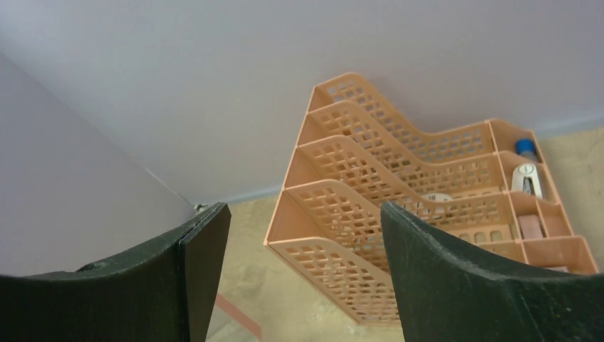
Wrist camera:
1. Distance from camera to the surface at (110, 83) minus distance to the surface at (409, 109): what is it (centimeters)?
11.4 cm
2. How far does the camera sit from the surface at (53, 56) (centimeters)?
68.8 cm
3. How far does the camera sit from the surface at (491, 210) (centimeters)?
48.2 cm
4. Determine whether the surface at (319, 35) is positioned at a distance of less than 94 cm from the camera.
yes
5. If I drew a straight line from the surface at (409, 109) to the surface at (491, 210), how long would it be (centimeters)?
23.3 cm
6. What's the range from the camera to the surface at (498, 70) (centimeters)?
50.6 cm
